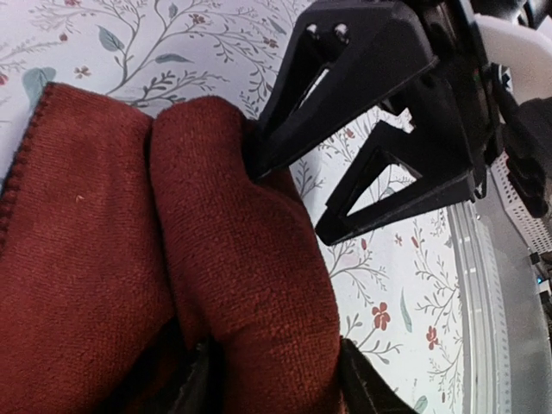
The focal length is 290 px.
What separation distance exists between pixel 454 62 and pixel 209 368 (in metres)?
0.126

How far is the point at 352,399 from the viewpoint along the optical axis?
67mm

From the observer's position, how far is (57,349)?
0.064 meters

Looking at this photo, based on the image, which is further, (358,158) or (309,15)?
(358,158)

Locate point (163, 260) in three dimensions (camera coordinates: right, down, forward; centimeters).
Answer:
(-3.9, 2.0, 9.8)

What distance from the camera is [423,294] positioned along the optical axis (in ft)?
0.647

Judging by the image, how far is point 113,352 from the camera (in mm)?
75

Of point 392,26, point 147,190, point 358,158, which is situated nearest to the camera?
point 392,26

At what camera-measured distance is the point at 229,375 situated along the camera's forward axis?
78mm

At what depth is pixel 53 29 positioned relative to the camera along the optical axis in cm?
12.7

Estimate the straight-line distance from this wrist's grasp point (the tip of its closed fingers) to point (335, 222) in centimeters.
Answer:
6.9

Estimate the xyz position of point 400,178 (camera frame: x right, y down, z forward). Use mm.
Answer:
(120, -23, 261)

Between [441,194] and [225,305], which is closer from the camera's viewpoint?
[225,305]

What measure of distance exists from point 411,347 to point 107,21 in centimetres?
30.2

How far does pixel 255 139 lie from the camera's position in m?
0.113

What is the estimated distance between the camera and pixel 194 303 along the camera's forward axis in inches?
3.36

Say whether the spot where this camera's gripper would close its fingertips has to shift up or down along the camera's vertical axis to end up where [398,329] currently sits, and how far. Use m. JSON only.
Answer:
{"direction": "down", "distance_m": 0.030}

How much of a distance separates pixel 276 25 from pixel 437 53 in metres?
0.256

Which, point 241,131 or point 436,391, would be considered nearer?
point 241,131

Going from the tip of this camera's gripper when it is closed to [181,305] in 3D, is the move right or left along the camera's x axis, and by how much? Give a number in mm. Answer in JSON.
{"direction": "left", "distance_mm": 31}

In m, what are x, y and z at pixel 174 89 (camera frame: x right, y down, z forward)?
(-0.059, -0.067, 0.159)

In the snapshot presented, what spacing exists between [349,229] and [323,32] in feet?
0.283

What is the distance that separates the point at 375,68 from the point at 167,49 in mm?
153

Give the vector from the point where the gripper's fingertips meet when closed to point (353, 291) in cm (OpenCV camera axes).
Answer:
(4.5, -0.1, 6.6)

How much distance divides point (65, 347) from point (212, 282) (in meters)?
0.052

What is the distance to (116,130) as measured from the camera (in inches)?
4.20

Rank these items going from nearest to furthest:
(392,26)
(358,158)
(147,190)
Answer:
(392,26), (147,190), (358,158)
